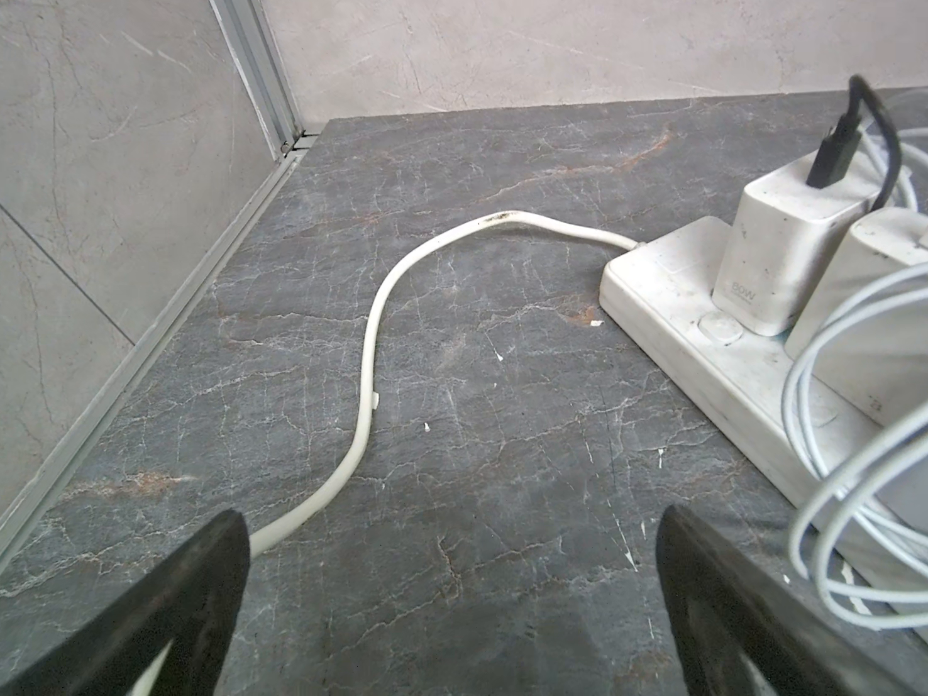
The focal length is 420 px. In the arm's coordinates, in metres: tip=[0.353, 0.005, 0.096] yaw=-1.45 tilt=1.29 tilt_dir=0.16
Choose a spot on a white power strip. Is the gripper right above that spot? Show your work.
White power strip: at (727, 367)
Going straight down, the gripper lands at: (483, 635)
Offset right in the image ≈ 0.113 m
Offset up in the image ≈ 0.079 m
Image right, in the arm's axes = (cos(yaw), sin(yaw)) = (cos(-1.45), sin(-1.45)) = (0.121, -0.993)
Image up, in the arm's axes = (-sin(yaw), cos(yaw)) = (0.993, 0.121)
Move = offset right × image right + offset up × image up = 0.113 × (0.121, -0.993) + 0.079 × (0.993, 0.121) = (0.092, -0.103) m
New position = tip + move = (0.353, 0.005) + (0.092, -0.103) = (0.445, -0.098) m
Length of the move = √(0.092² + (-0.103)²) = 0.138 m
Lined up (within 0.02 m)? 0.138 ≥ 0.02, so no
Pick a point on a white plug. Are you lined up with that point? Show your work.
White plug: at (795, 220)
Going straight down, the gripper lands at: (483, 635)
Offset right in the image ≈ 0.127 m
Offset up in the image ≈ 0.095 m
Image right, in the arm's axes = (cos(yaw), sin(yaw)) = (cos(-1.45), sin(-1.45)) = (0.121, -0.993)
Image up, in the arm's axes = (-sin(yaw), cos(yaw)) = (0.993, 0.121)
Move = offset right × image right + offset up × image up = 0.127 × (0.121, -0.993) + 0.095 × (0.993, 0.121) = (0.110, -0.115) m
New position = tip + move = (0.353, 0.005) + (0.110, -0.115) = (0.463, -0.110) m
Length of the move = √(0.110² + (-0.115)²) = 0.159 m
Lined up (within 0.02 m)? 0.159 ≥ 0.02, so no
